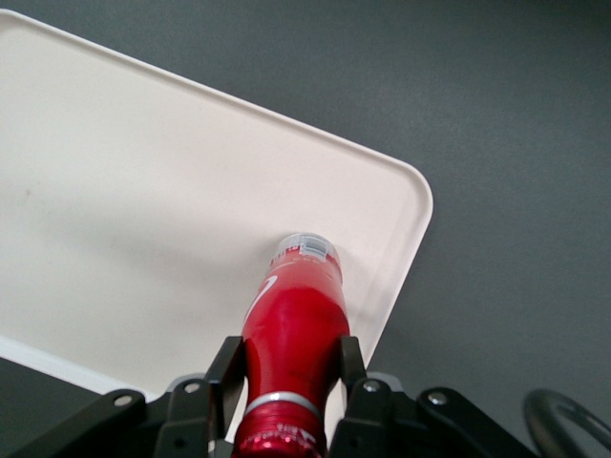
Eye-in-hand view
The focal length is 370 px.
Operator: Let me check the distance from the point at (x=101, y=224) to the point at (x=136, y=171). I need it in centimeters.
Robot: roughly 5.3 cm
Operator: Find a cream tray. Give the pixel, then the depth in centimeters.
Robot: (x=143, y=239), 29.7 cm
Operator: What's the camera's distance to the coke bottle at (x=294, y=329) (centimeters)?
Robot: roughly 15.1 cm
